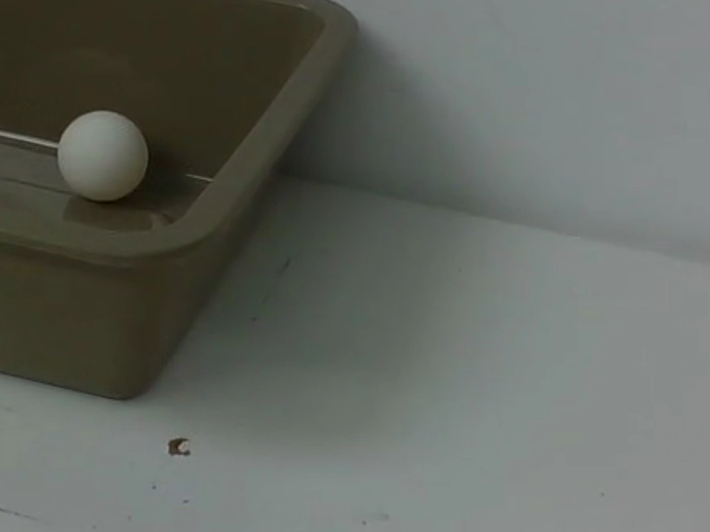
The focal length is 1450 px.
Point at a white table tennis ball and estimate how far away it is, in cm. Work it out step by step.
Location: (104, 154)
Edges: (58, 156), (148, 156)
Span in pixels = 148 - 58 = 90 px
Physical span: about 4.0 cm
Distance = focal length * physical span / span in pixels = 1450 * 4.0 / 90 = 64.4 cm
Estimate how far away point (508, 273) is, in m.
0.64
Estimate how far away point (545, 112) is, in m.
0.65
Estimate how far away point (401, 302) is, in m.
0.61
